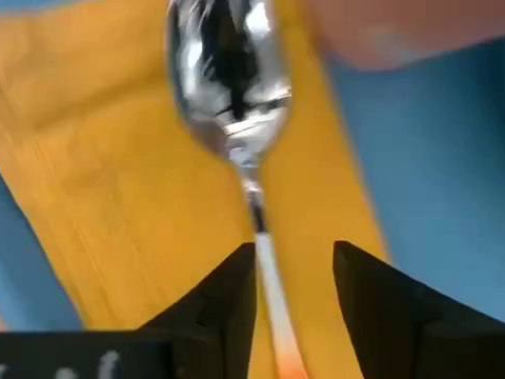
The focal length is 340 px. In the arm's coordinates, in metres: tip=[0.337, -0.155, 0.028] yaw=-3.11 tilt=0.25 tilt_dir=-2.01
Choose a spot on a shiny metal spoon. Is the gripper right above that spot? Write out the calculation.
Shiny metal spoon: pixel (230, 80)
Going straight down, the gripper lands at: (278, 232)
Error right in the image ≈ -0.018 m
Error up in the image ≈ 0.057 m
Image right, in the arm's axes = (cos(yaw), sin(yaw)) = (cos(-3.11), sin(-3.11)) = (-1.000, -0.032)
Image up, in the arm's axes = (-sin(yaw), cos(yaw)) = (0.032, -1.000)
Move = error right × image right + error up × image up = -0.018 × (-1.000, -0.032) + 0.057 × (0.032, -1.000) = (0.020, -0.056) m
New position = tip + move = (0.337, -0.155) + (0.020, -0.056) = (0.357, -0.211) m
Distance to move = √(0.020² + (-0.056)²) = 0.059 m
Lined up (within 0.02 m)? 0.059 ≥ 0.02, so no
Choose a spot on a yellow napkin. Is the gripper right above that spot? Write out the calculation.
Yellow napkin: pixel (129, 200)
Going straight down, the gripper lands at: (278, 232)
Error right in the image ≈ -0.059 m
Error up in the image ≈ 0.014 m
Image right, in the arm's axes = (cos(yaw), sin(yaw)) = (cos(-3.11), sin(-3.11)) = (-1.000, -0.032)
Image up, in the arm's axes = (-sin(yaw), cos(yaw)) = (0.032, -1.000)
Move = error right × image right + error up × image up = -0.059 × (-1.000, -0.032) + 0.014 × (0.032, -1.000) = (0.059, -0.012) m
New position = tip + move = (0.337, -0.155) + (0.059, -0.012) = (0.396, -0.167) m
Distance to move = √(0.059² + (-0.012)²) = 0.060 m
Lined up (within 0.02 m)? 0.060 ≥ 0.02, so no
